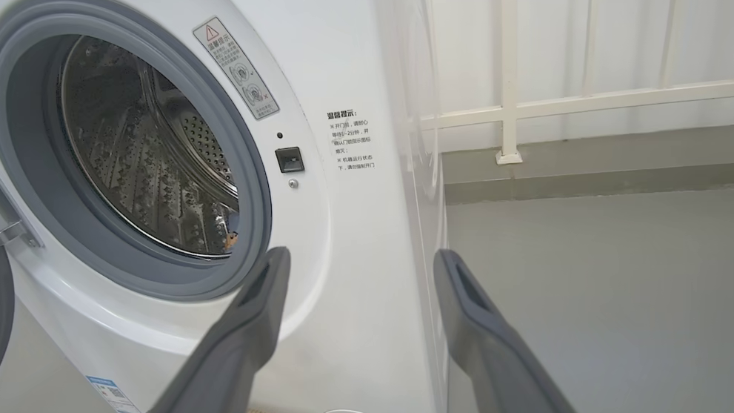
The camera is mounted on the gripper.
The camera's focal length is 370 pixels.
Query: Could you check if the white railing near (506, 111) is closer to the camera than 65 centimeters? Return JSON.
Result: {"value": false}
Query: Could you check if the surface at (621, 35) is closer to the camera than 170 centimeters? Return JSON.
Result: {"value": true}
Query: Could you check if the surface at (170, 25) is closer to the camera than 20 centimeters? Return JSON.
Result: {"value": false}
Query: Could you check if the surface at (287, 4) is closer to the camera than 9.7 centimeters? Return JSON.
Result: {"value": false}
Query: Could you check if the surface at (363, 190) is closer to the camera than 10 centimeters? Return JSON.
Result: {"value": false}
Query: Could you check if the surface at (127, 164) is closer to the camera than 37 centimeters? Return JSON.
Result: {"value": false}
